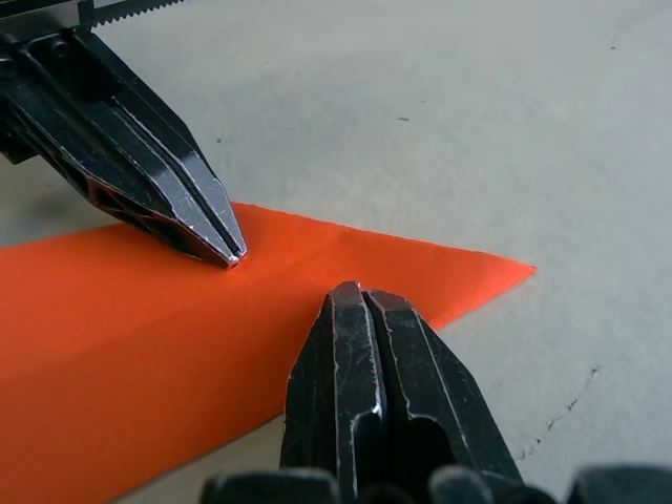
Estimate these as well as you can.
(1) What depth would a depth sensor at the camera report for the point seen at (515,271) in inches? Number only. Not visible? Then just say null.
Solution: 4.6
